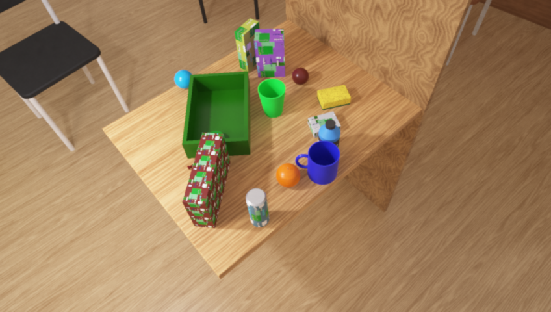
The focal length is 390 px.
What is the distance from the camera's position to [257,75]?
1.444 metres

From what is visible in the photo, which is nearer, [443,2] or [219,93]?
[443,2]

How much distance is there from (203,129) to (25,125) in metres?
1.663

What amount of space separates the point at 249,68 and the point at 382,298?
44.08 inches

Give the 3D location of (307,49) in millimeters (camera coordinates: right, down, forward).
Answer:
(122, -412, 1513)

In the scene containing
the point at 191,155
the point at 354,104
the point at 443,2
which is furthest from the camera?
the point at 354,104

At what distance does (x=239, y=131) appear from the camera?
1.291 metres

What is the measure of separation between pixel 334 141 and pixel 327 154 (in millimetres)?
50

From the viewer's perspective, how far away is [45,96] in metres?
2.499

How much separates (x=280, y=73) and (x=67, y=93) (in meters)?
1.733

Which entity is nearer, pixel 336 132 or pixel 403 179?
pixel 336 132

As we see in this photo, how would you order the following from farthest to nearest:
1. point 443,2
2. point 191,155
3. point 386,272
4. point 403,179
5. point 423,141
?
1. point 423,141
2. point 403,179
3. point 386,272
4. point 191,155
5. point 443,2

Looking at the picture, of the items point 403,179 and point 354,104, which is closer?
point 354,104

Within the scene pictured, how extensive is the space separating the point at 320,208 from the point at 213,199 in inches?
38.91

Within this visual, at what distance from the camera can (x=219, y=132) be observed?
1.270 metres

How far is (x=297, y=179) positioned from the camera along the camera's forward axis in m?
1.130

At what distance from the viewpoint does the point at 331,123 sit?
3.710ft

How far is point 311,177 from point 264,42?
48.6cm

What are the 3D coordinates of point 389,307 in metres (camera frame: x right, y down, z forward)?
(0.487, 0.645, 1.674)

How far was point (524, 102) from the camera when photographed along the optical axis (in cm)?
228.6

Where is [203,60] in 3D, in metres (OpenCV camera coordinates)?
(-0.485, -0.637, 2.623)

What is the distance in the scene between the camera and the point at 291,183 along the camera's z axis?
112.5 centimetres

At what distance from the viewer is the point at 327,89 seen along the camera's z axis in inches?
52.68
